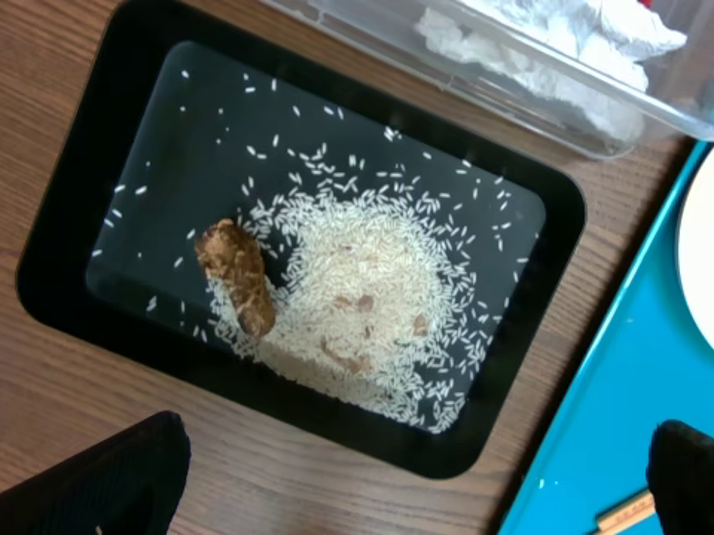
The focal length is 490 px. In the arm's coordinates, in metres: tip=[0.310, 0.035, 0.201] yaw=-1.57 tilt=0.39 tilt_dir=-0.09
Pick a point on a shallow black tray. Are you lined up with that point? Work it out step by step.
Shallow black tray: at (153, 24)
Where the gripper would land: (405, 301)
Offset right in the image ≈ -0.138 m
Offset up in the image ≈ 0.153 m
Image right, in the arm's axes = (cos(yaw), sin(yaw)) = (cos(-1.57), sin(-1.57)) = (0.001, -1.000)
Image up, in the arm's axes = (-sin(yaw), cos(yaw)) = (1.000, 0.001)
Move = offset right * image right + offset up * image up = -0.138 * (0.001, -1.000) + 0.153 * (1.000, 0.001) = (0.153, 0.138) m
Goal = tip + move = (0.310, 0.035) + (0.153, 0.138) = (0.463, 0.173) m
Distance to move = sqrt(0.153^2 + 0.138^2) = 0.206 m
Lined up (within 0.02 m)? 0.206 >= 0.02, so no
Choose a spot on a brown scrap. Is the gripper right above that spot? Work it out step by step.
Brown scrap: at (226, 247)
Where the gripper would land: (405, 301)
Offset right in the image ≈ -0.100 m
Offset up in the image ≈ 0.032 m
Image right, in the arm's axes = (cos(yaw), sin(yaw)) = (cos(-1.57), sin(-1.57)) = (0.001, -1.000)
Image up, in the arm's axes = (-sin(yaw), cos(yaw)) = (1.000, 0.001)
Move = offset right * image right + offset up * image up = -0.100 * (0.001, -1.000) + 0.032 * (1.000, 0.001) = (0.032, 0.100) m
Goal = tip + move = (0.310, 0.035) + (0.032, 0.100) = (0.342, 0.135) m
Distance to move = sqrt(0.032^2 + 0.100^2) = 0.105 m
Lined up (within 0.02 m)? 0.105 >= 0.02, so no
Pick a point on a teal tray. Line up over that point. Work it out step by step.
Teal tray: at (655, 378)
Where the gripper would land: (405, 301)
Offset right in the image ≈ 0.161 m
Offset up in the image ≈ -0.050 m
Image right, in the arm's axes = (cos(yaw), sin(yaw)) = (cos(-1.57), sin(-1.57)) = (0.001, -1.000)
Image up, in the arm's axes = (-sin(yaw), cos(yaw)) = (1.000, 0.001)
Move = offset right * image right + offset up * image up = 0.161 * (0.001, -1.000) + (-0.050) * (1.000, 0.001) = (-0.050, -0.161) m
Goal = tip + move = (0.310, 0.035) + (-0.050, -0.161) = (0.260, -0.126) m
Distance to move = sqrt((-0.050)^2 + (-0.161)^2) = 0.169 m
Already lined up (within 0.02 m)? 0.169 >= 0.02, so no
